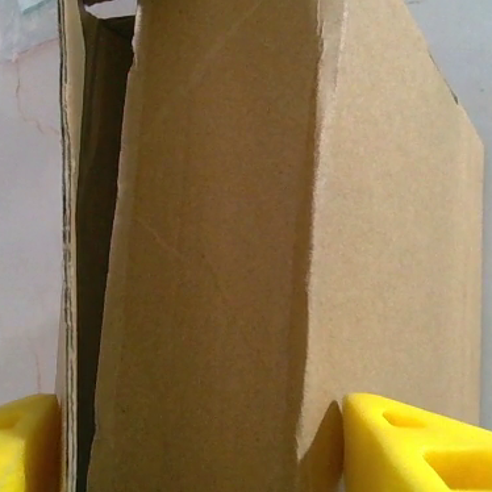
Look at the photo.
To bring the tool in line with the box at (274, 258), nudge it right.
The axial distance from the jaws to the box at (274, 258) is 0.008 metres.
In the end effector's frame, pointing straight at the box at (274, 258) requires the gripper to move up.
